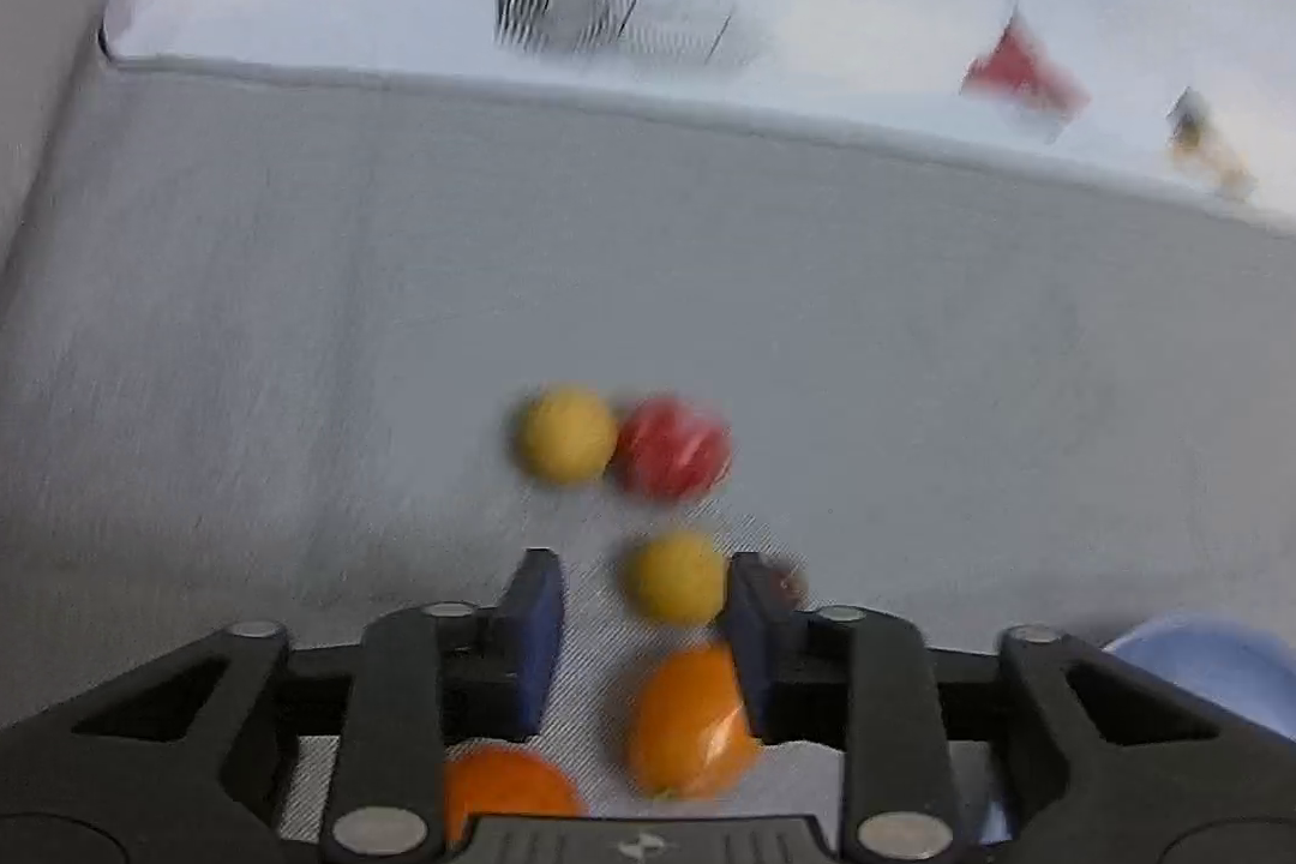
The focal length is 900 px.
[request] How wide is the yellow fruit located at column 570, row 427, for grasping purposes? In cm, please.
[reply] 2.8 centimeters
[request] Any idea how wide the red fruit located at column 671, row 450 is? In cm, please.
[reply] 3.2 centimeters
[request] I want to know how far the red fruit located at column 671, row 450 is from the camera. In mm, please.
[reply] 249 millimeters
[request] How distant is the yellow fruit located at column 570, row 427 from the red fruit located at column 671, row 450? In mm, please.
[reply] 29 millimeters
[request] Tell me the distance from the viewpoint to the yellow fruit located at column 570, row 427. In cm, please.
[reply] 24.7 centimeters
